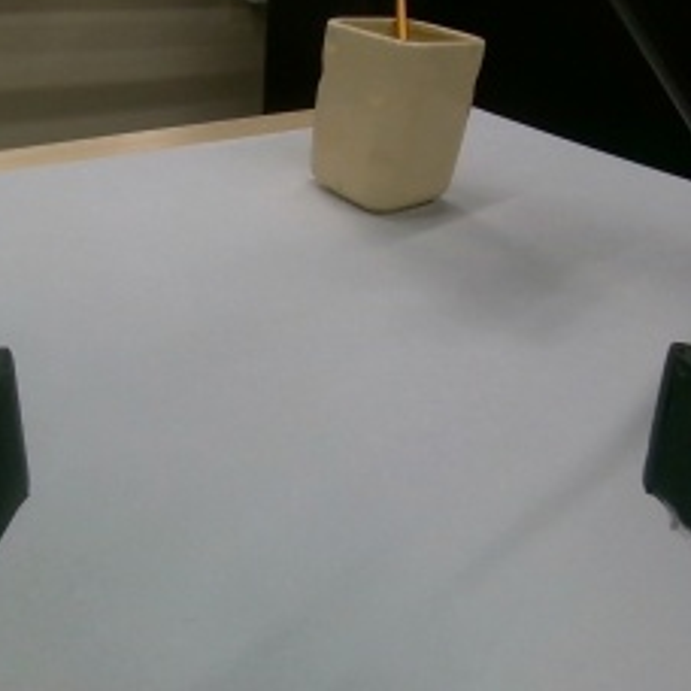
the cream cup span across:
4 in
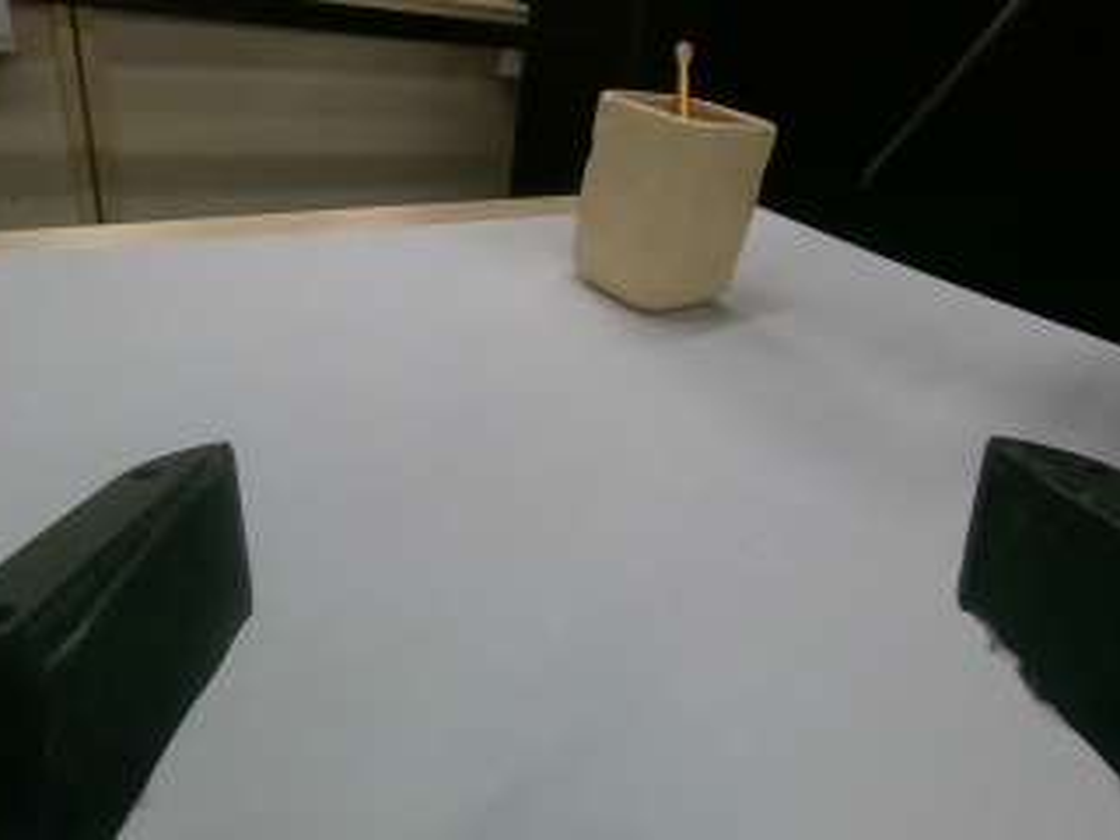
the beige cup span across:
4 in
